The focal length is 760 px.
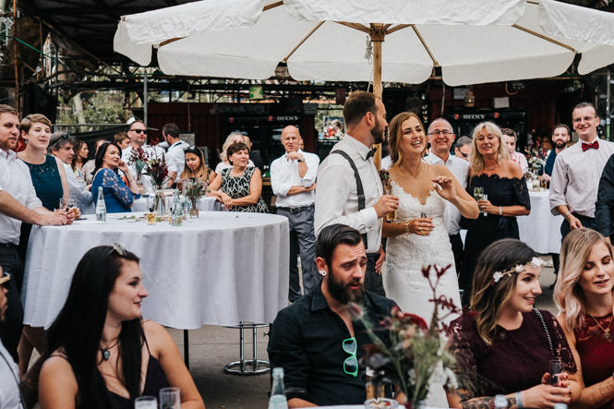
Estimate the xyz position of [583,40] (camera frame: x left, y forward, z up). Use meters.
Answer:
(-1.59, 4.28, 0.94)

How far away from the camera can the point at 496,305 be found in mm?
3221

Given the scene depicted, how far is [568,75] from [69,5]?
9.64 m

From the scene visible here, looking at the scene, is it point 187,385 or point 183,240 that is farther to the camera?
point 183,240

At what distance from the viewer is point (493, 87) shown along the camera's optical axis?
17.3 m

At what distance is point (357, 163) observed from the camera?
440 centimetres

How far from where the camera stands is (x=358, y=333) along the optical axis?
10.4 ft

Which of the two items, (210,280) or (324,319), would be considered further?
(210,280)

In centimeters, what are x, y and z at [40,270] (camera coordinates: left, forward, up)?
(182, 524, -46)

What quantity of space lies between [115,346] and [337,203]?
1836mm

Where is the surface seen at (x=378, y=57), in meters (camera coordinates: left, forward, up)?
(-0.53, 5.63, 1.09)

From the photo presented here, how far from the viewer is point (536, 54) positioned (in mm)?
6295

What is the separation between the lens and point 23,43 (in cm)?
1319

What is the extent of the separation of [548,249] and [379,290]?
504cm

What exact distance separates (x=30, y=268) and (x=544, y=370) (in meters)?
3.65

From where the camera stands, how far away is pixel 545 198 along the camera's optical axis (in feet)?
29.0

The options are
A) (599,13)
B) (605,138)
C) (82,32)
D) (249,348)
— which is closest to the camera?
(599,13)

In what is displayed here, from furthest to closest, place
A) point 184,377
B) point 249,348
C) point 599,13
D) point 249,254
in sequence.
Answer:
point 249,348
point 249,254
point 599,13
point 184,377

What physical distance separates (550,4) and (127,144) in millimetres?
8166

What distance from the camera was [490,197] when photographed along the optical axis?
685 cm

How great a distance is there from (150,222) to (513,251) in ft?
10.4

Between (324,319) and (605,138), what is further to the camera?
(605,138)

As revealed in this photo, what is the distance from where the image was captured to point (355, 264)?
3235 mm
